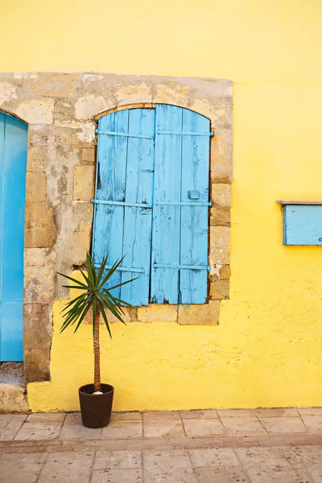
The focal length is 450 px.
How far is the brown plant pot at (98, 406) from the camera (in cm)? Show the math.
Edges: (93, 383), (93, 428)
Physical size: about 35.8 cm
Apparent size = 428 - 383 = 45 px
Depth = focal length * physical size / apparent size = 450 * 35.8 / 45 = 358.0 cm
